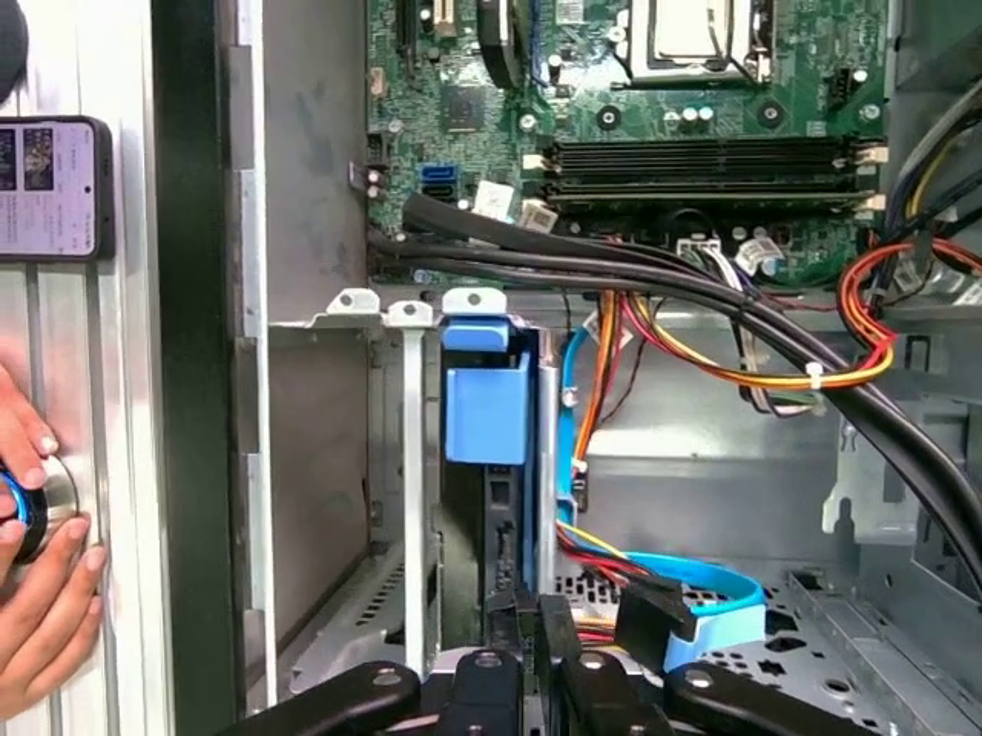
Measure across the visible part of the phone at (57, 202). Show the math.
True size ~ 7.9 cm
Opposite edges: (57, 117), (57, 261)
Size in the image = 261 - 117 = 144 px
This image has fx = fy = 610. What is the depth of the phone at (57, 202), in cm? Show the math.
Distance from the camera = focal length * true size / size in the image = 610 * 7.9 / 144 = 33.5 cm
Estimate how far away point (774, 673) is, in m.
0.227
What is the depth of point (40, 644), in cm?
34.5
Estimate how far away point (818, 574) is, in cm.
30.9
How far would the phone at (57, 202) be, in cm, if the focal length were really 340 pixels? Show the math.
Distance from the camera = focal length * true size / size in the image = 340 * 7.9 / 144 = 18.7 cm
